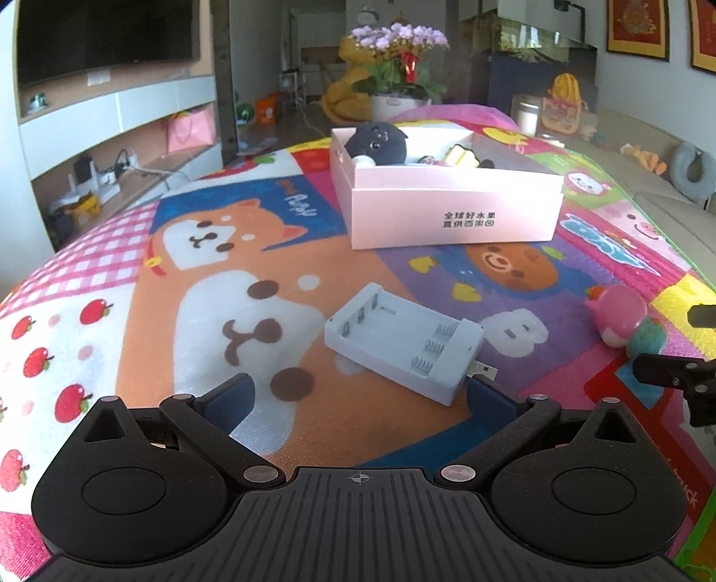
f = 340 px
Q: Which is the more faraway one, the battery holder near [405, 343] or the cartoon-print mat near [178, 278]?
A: Seen from the camera, of the battery holder near [405, 343] and the cartoon-print mat near [178, 278] the further one is the cartoon-print mat.
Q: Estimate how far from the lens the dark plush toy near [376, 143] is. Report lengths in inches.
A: The dark plush toy near [376, 143] sits 12.6 inches from the camera.
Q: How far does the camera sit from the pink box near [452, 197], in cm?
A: The estimated depth of the pink box near [452, 197] from the camera is 24.7 centimetres.
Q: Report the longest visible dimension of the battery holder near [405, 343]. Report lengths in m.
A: In real life, the battery holder near [405, 343] is about 0.074 metres long.
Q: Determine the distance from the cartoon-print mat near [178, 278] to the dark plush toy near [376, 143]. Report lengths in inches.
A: The direct distance between the cartoon-print mat near [178, 278] and the dark plush toy near [376, 143] works out to 9.0 inches.
